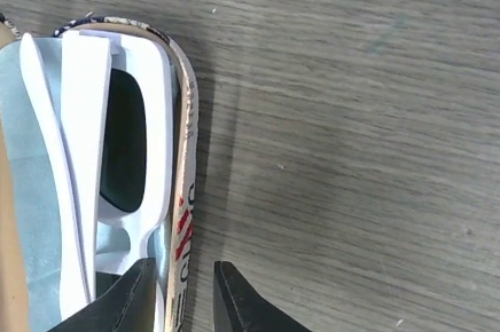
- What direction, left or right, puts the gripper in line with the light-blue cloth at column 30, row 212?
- Left.
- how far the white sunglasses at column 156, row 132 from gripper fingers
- ~4.6 centimeters.
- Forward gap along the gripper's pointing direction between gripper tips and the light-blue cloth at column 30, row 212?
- ~1.7 centimeters.
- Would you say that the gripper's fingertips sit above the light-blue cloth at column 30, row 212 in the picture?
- No.
